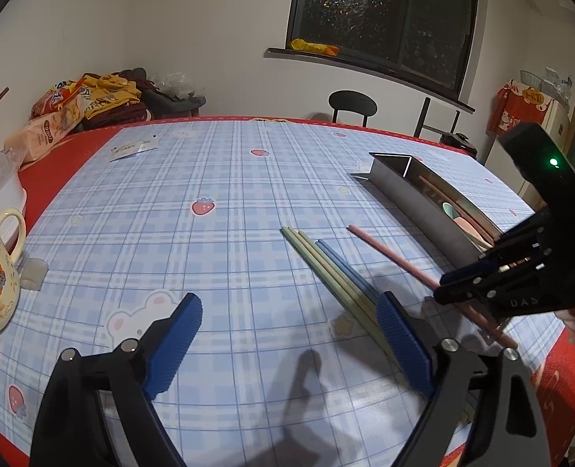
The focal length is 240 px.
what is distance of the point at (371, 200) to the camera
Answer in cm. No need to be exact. 30 centimeters
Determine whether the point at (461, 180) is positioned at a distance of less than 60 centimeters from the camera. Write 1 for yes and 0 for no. 1
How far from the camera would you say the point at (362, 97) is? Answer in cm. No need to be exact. 100 centimeters
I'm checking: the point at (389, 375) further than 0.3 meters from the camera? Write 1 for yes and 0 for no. 0
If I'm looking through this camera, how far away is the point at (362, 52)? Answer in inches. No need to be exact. 43 inches
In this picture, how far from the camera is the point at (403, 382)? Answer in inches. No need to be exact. 5 inches
